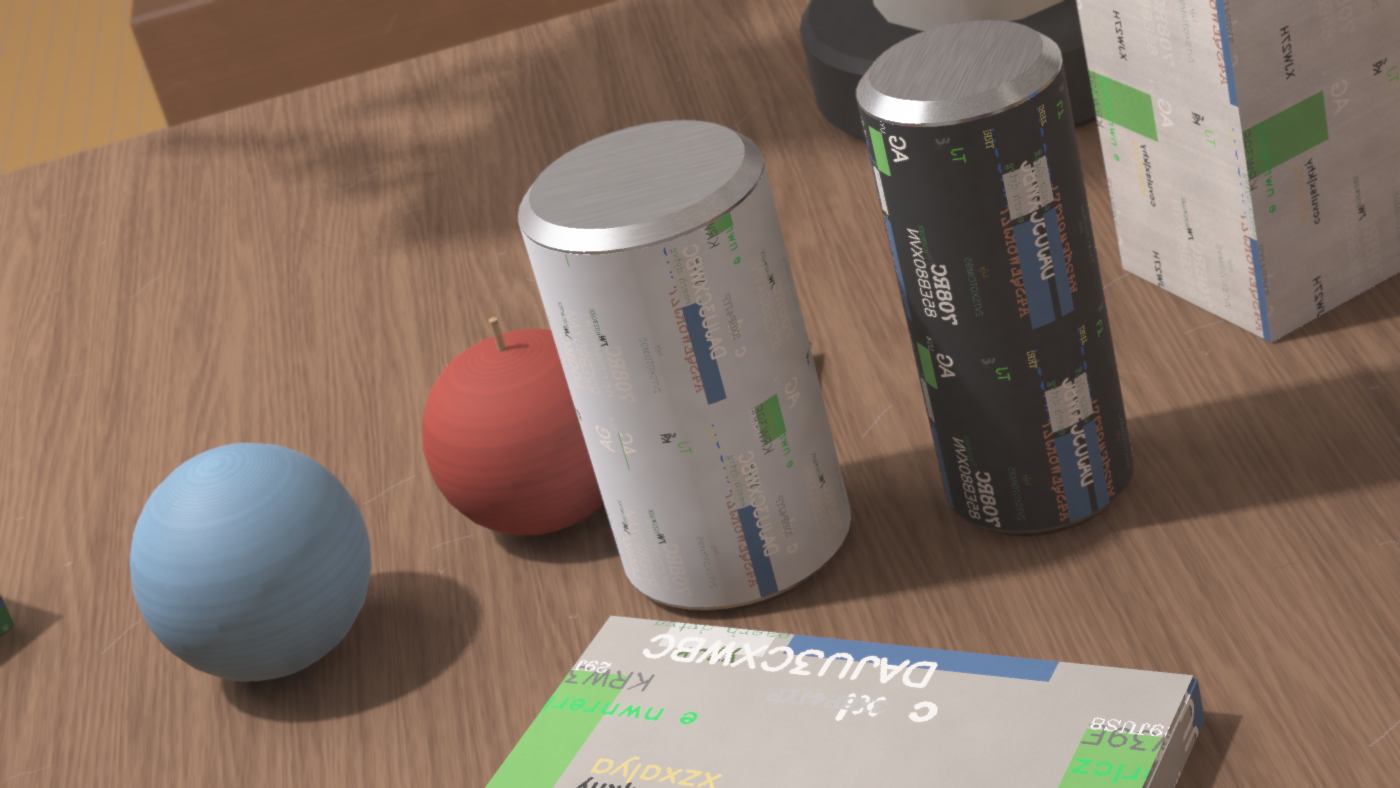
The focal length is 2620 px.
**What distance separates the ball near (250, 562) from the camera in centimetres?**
Approximately 70.1 centimetres.

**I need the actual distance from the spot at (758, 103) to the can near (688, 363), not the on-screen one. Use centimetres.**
Approximately 33.7 centimetres.

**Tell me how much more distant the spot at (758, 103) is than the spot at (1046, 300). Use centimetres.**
Approximately 31.9 centimetres.

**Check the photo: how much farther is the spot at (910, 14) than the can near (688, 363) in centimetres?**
Approximately 25.7 centimetres.

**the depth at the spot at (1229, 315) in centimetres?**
Approximately 78.2 centimetres.

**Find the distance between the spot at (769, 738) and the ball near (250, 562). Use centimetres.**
Approximately 15.4 centimetres.

